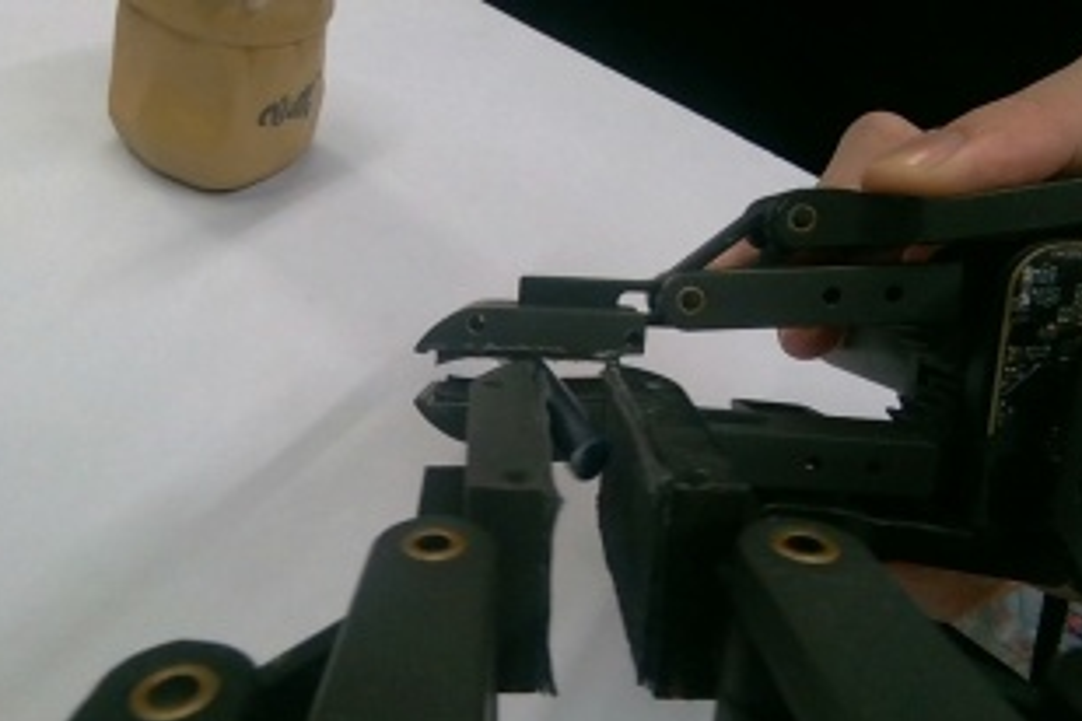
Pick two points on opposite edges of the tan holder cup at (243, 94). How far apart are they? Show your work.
True size ≈ 7.8 cm
Edge pixels: (110, 94), (320, 94)
Size in the image = 320 - 110 = 210 px
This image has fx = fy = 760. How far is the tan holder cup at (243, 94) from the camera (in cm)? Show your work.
Distance from the camera = focal length · true size / size in the image = 760 · 7.8 / 210 = 28.2 cm
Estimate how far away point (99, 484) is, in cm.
21.0
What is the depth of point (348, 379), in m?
0.260
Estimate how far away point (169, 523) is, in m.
0.208
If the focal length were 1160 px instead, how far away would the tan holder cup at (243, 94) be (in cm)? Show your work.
Distance from the camera = focal length · true size / size in the image = 1160 · 7.8 / 210 = 43.1 cm
